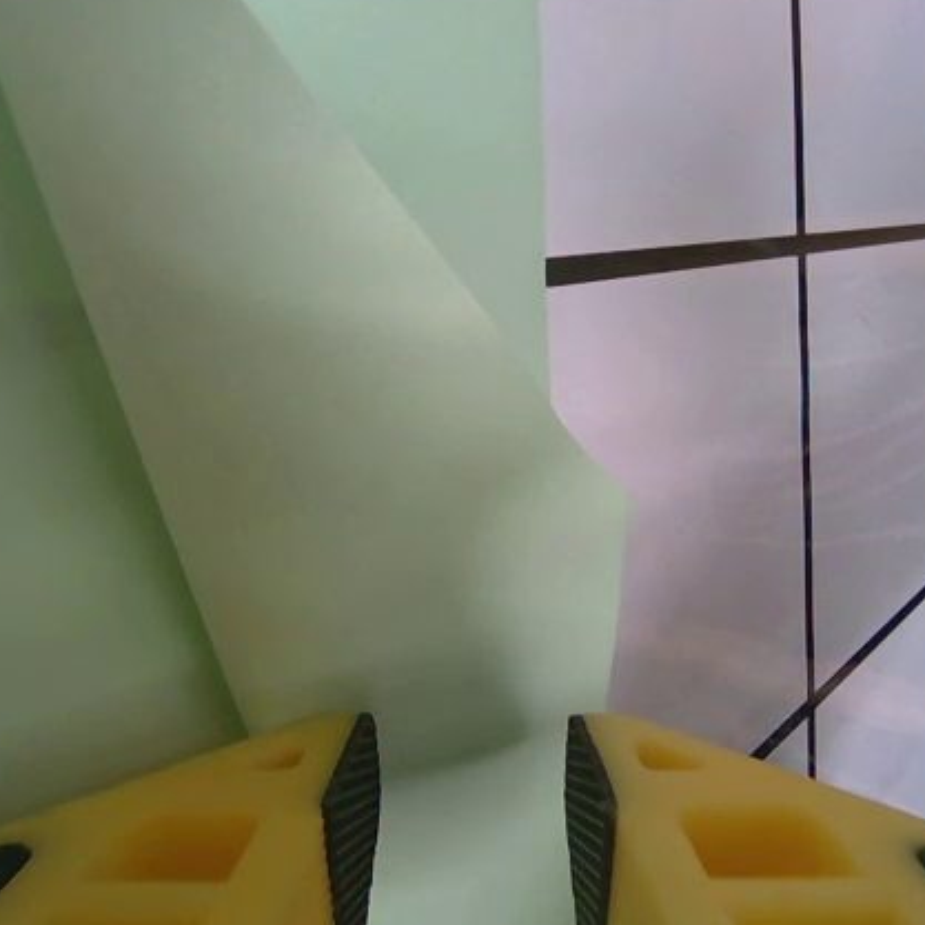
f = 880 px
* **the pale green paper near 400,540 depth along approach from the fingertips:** 15 millimeters
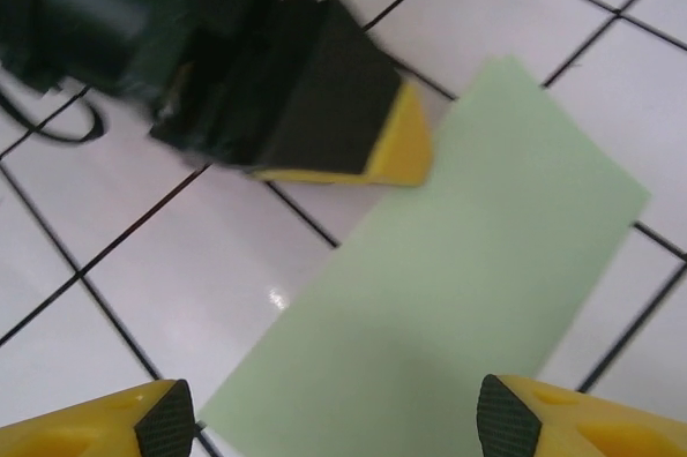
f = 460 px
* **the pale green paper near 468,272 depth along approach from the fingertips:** 102 millimeters
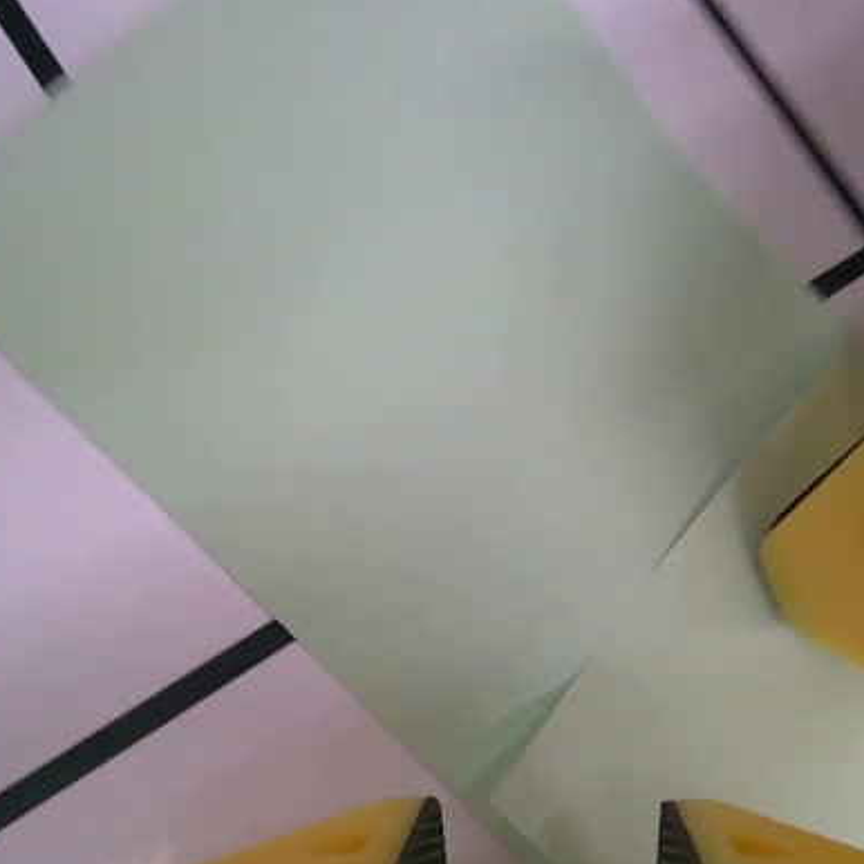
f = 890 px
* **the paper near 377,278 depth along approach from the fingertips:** 61 millimeters
